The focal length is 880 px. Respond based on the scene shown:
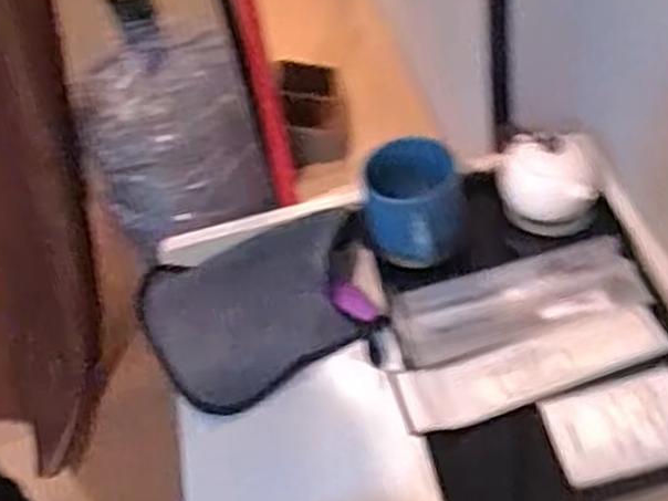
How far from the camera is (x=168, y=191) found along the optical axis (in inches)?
36.97

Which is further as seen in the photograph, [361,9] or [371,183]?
[361,9]

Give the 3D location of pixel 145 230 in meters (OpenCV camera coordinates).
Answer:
(-0.202, -0.022, 0.973)

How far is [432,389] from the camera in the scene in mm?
615

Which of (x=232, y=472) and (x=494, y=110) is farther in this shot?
(x=494, y=110)

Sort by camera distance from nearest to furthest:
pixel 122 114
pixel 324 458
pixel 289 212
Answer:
pixel 324 458, pixel 289 212, pixel 122 114

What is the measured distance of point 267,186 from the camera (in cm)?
95.5

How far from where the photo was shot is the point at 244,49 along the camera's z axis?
3.017 ft

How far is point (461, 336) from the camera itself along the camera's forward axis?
2.107 feet

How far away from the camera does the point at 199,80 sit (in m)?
0.893

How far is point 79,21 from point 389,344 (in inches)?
18.56

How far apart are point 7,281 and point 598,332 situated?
25.72 inches

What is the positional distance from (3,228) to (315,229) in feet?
1.315

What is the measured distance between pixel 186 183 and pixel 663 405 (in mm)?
547

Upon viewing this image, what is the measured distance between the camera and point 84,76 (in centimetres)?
91.6

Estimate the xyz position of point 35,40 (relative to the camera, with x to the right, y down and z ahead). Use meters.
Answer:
(-0.271, -0.193, 0.825)

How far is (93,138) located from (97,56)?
84 mm

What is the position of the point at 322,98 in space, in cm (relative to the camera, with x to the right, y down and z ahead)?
(-1.3, -16.8, 97.1)

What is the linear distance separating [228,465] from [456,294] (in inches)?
8.02

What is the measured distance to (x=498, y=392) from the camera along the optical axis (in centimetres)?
60.8

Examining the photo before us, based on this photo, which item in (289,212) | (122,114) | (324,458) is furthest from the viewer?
(122,114)

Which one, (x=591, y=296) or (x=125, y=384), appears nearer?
(x=591, y=296)

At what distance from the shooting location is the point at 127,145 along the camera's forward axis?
90.3cm
